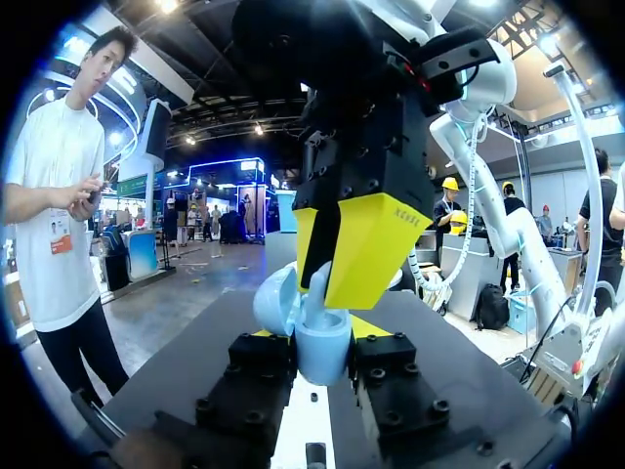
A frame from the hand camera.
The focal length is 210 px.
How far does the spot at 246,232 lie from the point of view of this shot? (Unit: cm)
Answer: 579.6
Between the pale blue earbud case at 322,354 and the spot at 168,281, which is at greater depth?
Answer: spot at 168,281
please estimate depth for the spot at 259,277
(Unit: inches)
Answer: 120.5
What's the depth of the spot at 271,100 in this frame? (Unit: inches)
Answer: 165.2
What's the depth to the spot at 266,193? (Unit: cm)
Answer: 586.7
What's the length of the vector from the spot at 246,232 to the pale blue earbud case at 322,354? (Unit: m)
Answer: 6.142
